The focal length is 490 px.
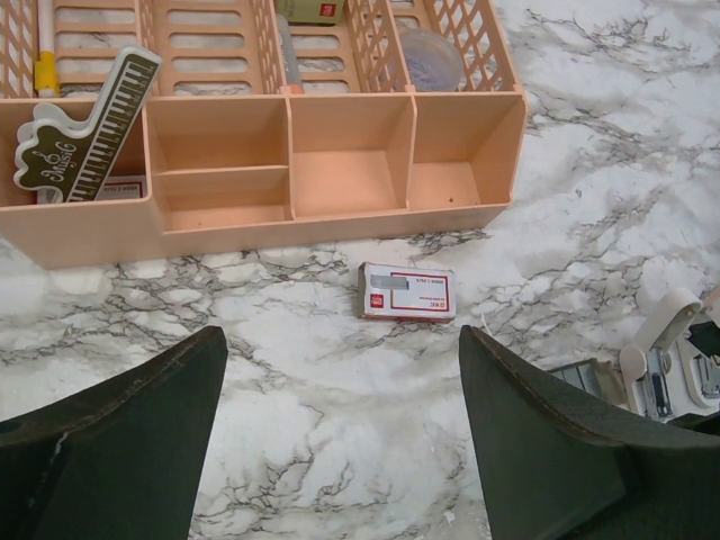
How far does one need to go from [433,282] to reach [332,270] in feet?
0.242

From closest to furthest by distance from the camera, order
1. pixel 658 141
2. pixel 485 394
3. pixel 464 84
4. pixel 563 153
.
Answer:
1. pixel 485 394
2. pixel 464 84
3. pixel 563 153
4. pixel 658 141

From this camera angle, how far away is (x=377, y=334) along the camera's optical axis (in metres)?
0.348

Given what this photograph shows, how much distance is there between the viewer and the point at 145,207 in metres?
0.260

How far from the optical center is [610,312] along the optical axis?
397mm

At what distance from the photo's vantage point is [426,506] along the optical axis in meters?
0.317

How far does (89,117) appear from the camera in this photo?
255 mm

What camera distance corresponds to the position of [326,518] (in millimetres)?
303

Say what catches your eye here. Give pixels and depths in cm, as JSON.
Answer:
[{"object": "orange organizer", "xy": [244, 214], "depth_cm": 34.2}, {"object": "red-and-white sleeve", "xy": [407, 293], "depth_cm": 34.5}]

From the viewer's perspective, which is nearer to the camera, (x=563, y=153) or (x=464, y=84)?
(x=464, y=84)

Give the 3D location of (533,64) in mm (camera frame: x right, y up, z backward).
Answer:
(168, 198, -468)

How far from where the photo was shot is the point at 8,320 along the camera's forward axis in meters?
0.300

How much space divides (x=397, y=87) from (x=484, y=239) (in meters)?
0.140

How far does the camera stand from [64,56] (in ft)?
1.177

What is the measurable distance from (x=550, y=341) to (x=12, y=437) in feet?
1.207

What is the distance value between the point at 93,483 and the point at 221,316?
258 millimetres

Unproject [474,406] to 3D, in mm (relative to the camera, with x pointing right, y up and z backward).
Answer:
(31, -37, -129)

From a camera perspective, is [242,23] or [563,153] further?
[563,153]
